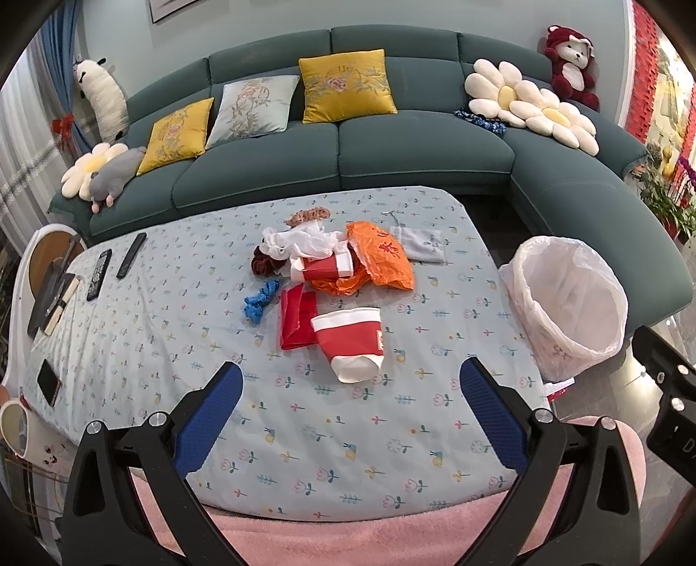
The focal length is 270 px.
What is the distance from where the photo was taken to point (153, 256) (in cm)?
50.9

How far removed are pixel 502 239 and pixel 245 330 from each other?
3.643 ft

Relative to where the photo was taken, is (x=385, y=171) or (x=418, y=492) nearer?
(x=418, y=492)

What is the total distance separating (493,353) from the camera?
12.24 inches

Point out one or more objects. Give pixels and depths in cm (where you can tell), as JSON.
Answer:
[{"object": "red teddy bear", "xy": [570, 65]}, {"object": "teal sofa", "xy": [339, 144], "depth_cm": 90.9}, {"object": "red paper cup", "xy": [351, 342], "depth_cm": 31.1}, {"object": "table", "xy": [144, 348], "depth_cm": 35.5}]

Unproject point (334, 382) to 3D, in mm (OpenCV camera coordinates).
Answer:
(-17, 121, 313)

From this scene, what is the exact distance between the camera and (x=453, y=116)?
1014 mm

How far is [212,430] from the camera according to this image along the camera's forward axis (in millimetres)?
80

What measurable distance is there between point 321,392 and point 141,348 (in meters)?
0.333

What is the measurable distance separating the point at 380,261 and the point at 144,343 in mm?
429

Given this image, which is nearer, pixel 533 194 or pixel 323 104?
pixel 533 194

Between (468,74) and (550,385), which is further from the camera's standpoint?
(468,74)

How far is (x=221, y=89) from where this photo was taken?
108.0 centimetres

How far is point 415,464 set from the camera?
0.239 metres

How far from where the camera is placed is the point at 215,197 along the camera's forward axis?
909mm

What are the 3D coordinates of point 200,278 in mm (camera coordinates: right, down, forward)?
(-278, -9, 448)

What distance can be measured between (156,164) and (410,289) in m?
1.369

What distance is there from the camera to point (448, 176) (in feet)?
2.926
